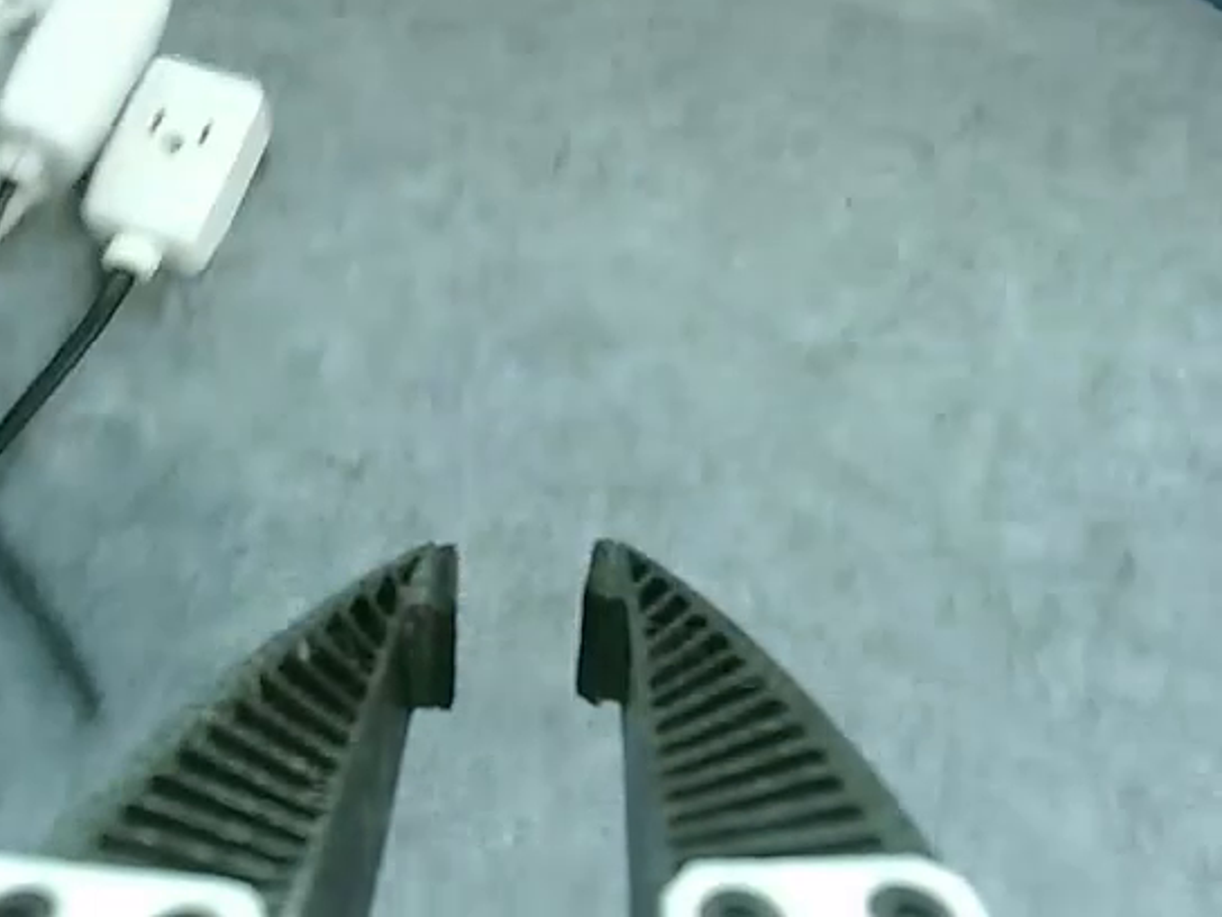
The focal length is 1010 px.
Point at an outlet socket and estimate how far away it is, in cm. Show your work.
Location: (183, 160)
Opposite edges: (143, 240), (220, 70)
Span in the image = √((220 - 143)² + (240 - 70)²) = 187 px
Physical span ≈ 4.4 cm
Depth = focal length × physical span / span in the image = 1010 × 4.4 / 187 = 23.8 cm
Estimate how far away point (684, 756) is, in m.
0.090
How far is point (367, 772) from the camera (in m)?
0.095
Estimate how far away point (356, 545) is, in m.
0.220
